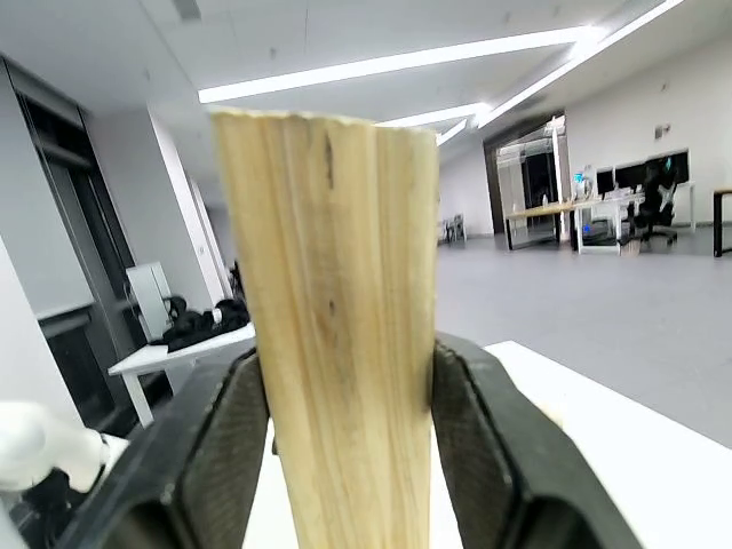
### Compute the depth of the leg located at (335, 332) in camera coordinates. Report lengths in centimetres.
7.8 centimetres

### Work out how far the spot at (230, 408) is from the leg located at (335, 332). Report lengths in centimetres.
2.6 centimetres

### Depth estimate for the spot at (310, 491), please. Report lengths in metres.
0.094 metres

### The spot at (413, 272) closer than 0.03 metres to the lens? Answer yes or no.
no

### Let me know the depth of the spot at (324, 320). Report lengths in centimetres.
7.7 centimetres

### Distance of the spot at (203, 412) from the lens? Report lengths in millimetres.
64 millimetres

